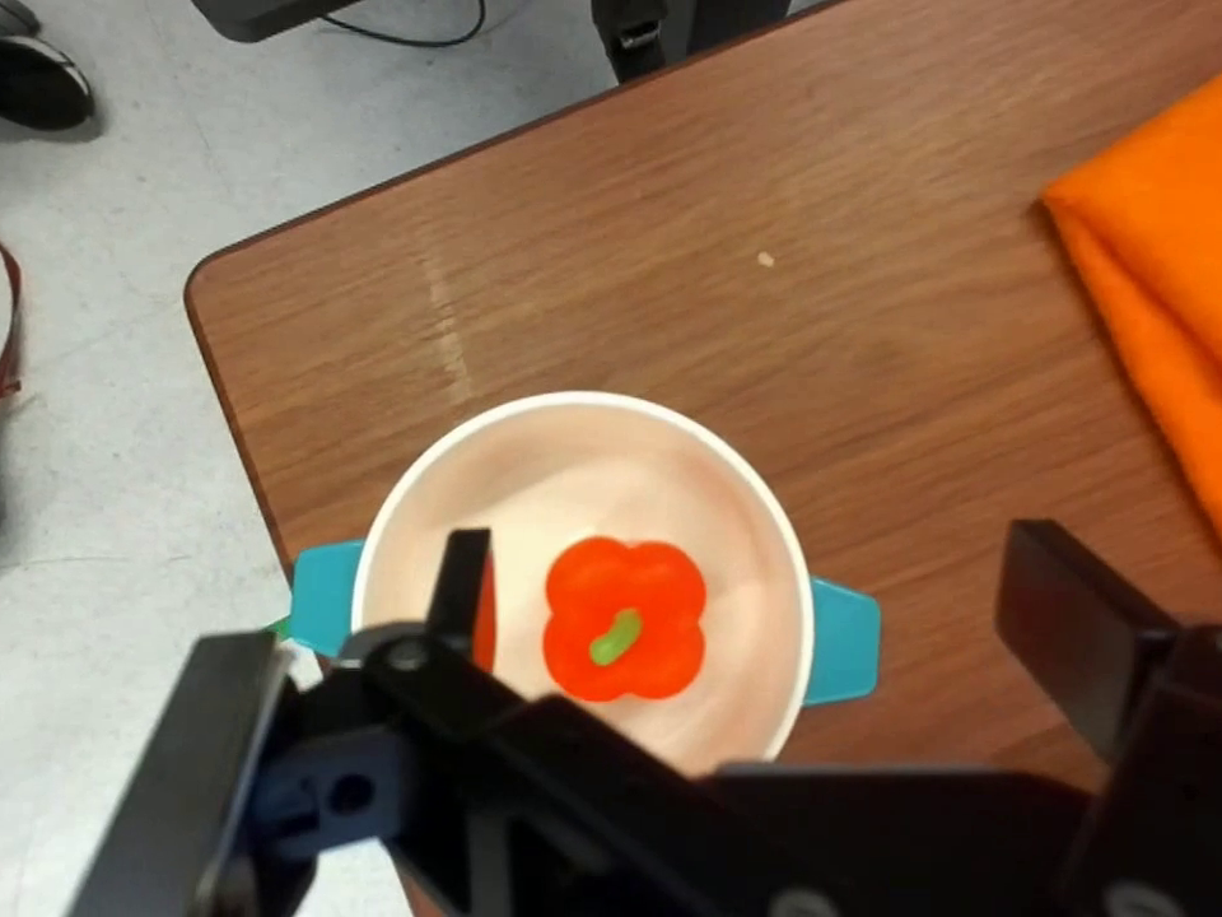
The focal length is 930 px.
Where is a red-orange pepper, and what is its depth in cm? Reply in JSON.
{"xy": [626, 594], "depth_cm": 24.9}
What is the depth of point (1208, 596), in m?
0.296
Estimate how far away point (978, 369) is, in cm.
30.3
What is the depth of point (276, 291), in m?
0.313
